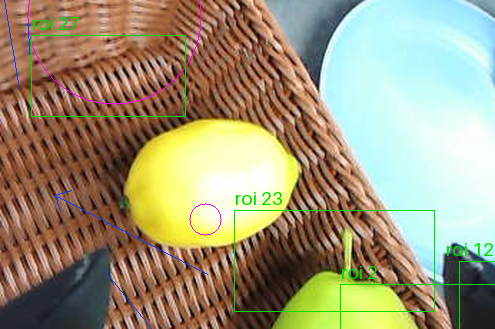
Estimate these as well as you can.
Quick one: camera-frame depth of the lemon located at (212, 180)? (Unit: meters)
0.27 meters, roughly.
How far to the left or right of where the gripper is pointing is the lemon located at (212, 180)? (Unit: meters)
For the lemon located at (212, 180): 0.03 meters to the left.
